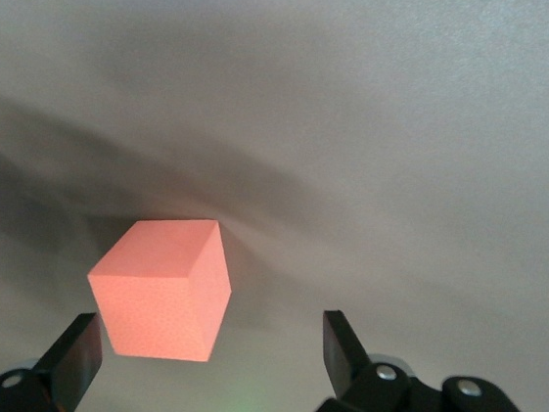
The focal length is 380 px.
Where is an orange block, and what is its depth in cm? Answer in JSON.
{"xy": [160, 284], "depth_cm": 19.3}
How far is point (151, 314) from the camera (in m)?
0.203
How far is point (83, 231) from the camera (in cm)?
27.2
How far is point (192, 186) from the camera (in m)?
0.238
